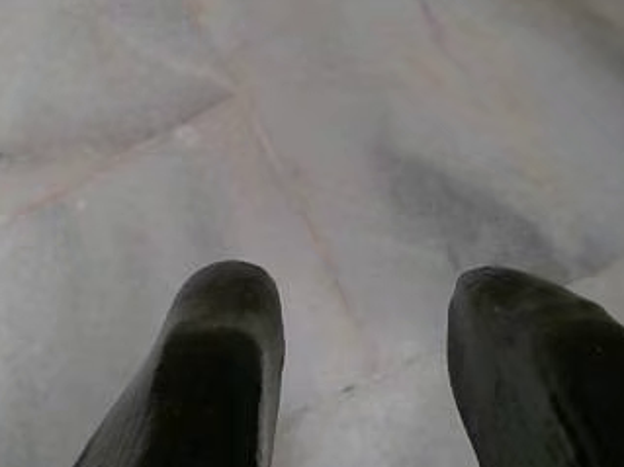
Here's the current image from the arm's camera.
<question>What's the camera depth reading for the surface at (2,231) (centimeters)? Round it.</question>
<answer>Around 68 cm.</answer>
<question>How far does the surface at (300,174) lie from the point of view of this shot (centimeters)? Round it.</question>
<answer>Around 71 cm.</answer>
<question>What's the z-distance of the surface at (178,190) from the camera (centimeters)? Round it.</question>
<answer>Around 70 cm.</answer>
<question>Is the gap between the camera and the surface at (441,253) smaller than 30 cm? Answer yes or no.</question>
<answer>No.</answer>
